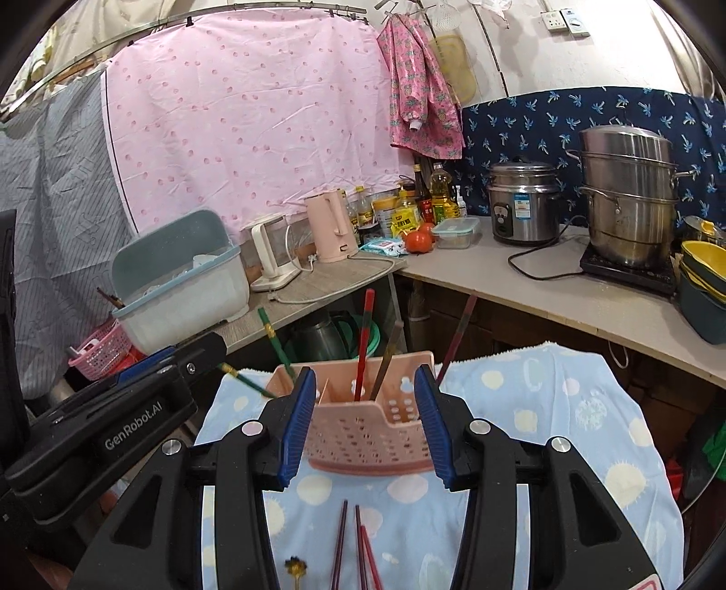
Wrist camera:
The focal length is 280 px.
Which object lies further away from the lens, the spot at (384, 121) or the holder at (368, 436)? Format: JSON
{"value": "spot at (384, 121)"}
Give the depth of the spot at (584, 152) relative to the camera. (in inches) Format: JSON
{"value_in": 17.2}
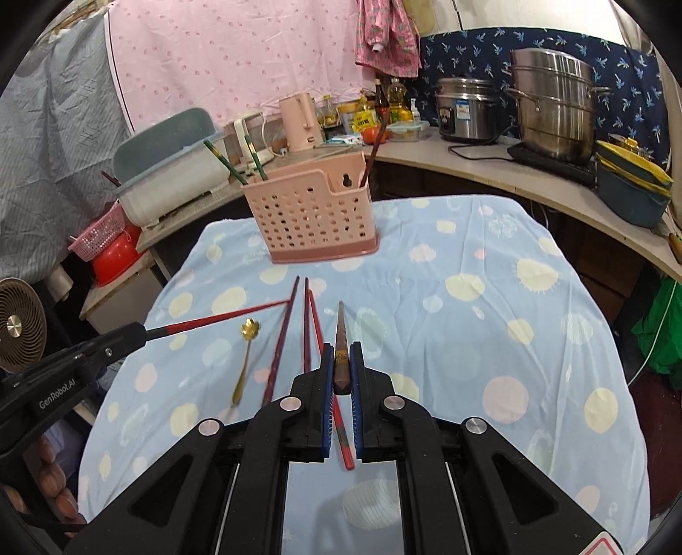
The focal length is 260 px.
Which object lies further away from the lens, the blue spotted tablecloth at (490, 306) or the spot at (366, 164)? Format: JSON
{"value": "spot at (366, 164)"}
Give the depth of the spot at (257, 334) relative to the camera. (in inches) Format: JSON
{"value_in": 12.7}
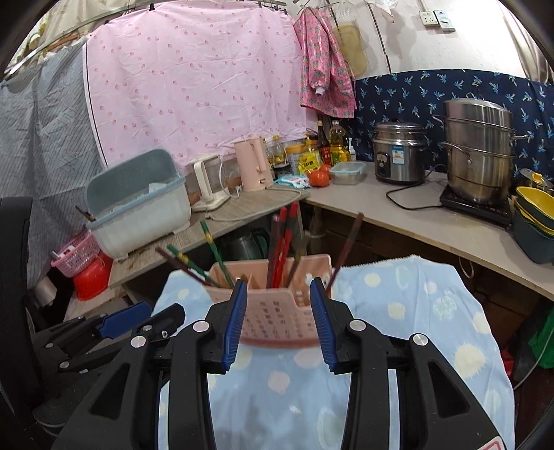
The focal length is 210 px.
Which object lies further away from the lens, the spot at (367, 278) or the spot at (427, 228)? Format: JSON
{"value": "spot at (427, 228)"}
Give the depth of the basket at (277, 315) relative to the camera. (in inches) Format: JSON
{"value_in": 11.5}
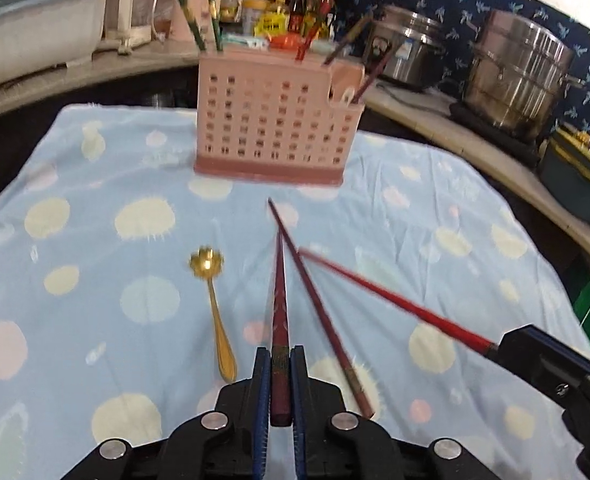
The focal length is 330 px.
Which object lies further away from the lens, the light blue spotted cloth at (90, 297) or the pink utensil holder at (274, 127)? Format: JSON
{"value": "pink utensil holder"}
Give the depth of the gold spoon at (217, 314) relative to the camera. (in inches) Format: JSON
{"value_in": 9.4}
